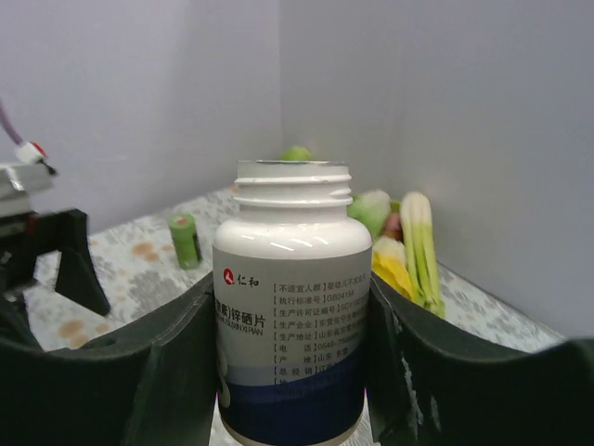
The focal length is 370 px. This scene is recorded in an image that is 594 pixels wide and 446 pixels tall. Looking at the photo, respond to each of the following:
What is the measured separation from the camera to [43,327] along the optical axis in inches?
24.13

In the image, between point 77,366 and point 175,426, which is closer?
point 77,366

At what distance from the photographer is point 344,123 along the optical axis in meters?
0.840

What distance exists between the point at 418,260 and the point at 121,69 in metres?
0.716

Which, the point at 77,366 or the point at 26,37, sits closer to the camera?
the point at 77,366

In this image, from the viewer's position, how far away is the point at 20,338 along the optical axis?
320 mm

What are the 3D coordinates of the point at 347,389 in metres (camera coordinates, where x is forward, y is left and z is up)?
(0.110, -0.015, -0.049)

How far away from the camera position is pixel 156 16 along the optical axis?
75.5cm

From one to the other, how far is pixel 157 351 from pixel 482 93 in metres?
0.646

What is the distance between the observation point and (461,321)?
2.075 ft

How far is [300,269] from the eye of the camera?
9.6cm

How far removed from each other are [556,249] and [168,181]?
0.852m

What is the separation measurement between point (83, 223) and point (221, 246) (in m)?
0.377

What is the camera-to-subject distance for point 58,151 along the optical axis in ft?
2.497

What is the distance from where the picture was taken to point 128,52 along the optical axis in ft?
2.476

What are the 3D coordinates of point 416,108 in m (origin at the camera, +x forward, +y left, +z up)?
(0.679, -0.222, 0.222)

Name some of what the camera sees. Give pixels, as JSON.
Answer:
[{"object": "blue band", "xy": [292, 398]}]

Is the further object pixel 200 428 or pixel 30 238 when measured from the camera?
pixel 30 238
